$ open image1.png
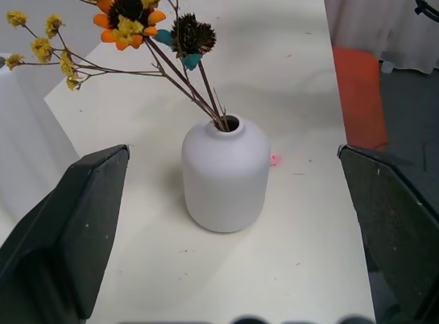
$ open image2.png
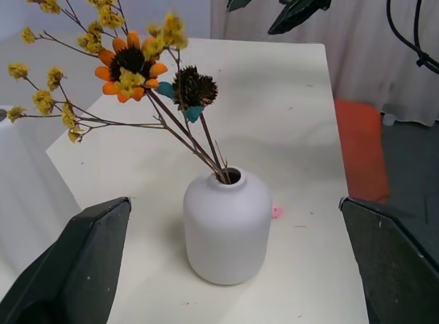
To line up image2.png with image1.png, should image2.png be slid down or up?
up

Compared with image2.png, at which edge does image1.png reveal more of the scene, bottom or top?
bottom

